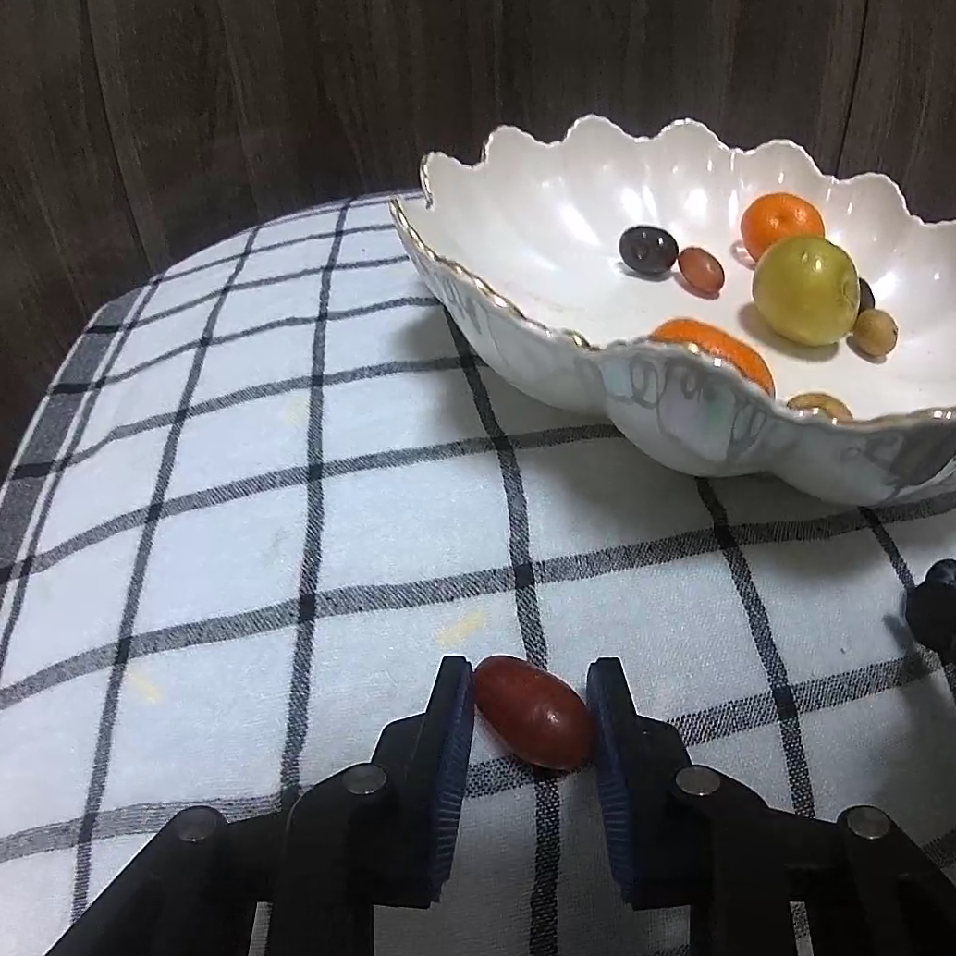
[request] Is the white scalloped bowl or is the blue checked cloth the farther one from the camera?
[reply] the white scalloped bowl
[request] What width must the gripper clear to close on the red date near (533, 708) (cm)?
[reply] 1.8 centimeters
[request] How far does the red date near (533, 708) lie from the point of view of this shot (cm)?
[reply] 11.1 centimeters
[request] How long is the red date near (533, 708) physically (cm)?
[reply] 3.1 centimeters
